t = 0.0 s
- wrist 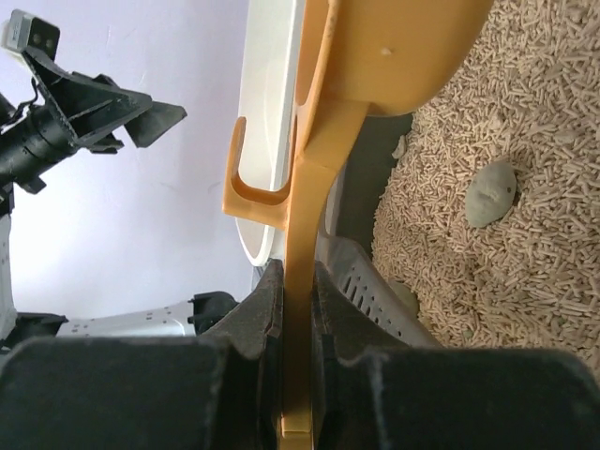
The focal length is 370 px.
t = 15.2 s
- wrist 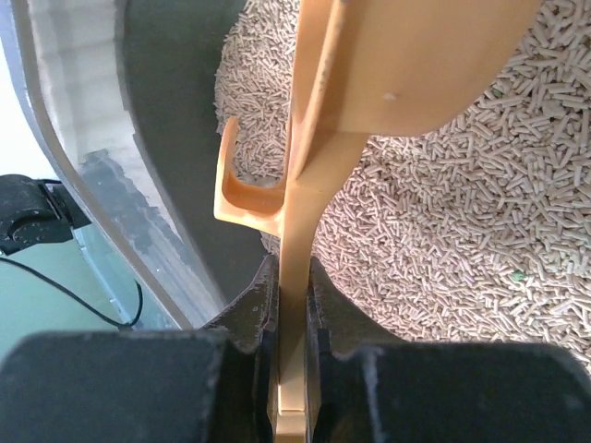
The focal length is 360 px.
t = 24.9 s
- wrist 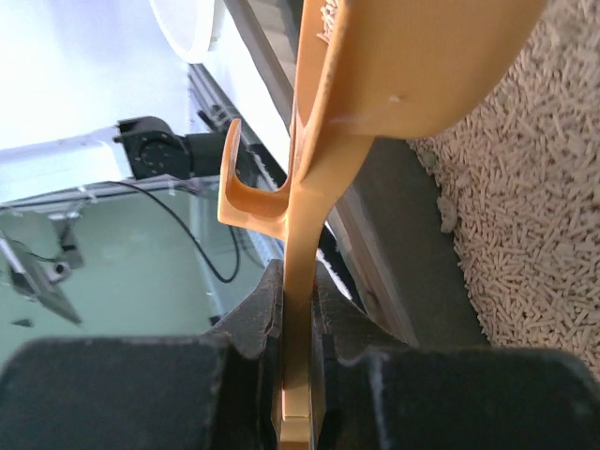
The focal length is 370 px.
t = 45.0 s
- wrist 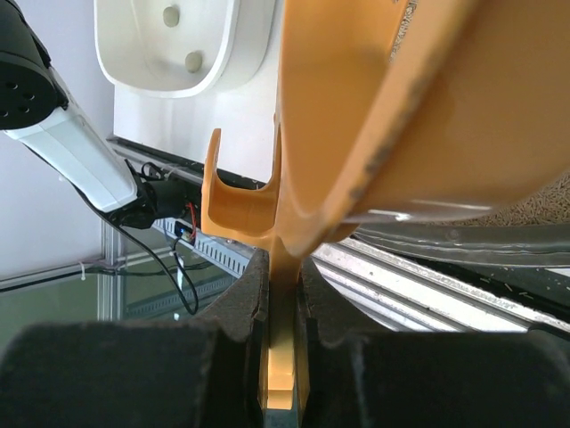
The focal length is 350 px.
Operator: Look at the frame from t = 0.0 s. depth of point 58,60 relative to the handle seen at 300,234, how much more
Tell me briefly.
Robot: Just about 22.8 in.
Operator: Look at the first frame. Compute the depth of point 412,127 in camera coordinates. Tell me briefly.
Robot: 10.0 in or so.
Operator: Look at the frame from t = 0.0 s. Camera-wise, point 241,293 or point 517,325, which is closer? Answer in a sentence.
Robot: The nearer one is point 517,325.
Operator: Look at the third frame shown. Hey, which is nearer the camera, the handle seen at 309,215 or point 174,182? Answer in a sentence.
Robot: Pretty sure it's the handle seen at 309,215.
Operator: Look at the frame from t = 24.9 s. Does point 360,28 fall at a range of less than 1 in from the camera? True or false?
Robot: false
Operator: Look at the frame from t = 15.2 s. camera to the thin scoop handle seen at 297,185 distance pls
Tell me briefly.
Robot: 3.6 in from the camera.
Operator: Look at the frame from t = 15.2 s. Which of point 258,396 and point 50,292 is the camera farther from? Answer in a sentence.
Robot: Point 50,292 is more distant.
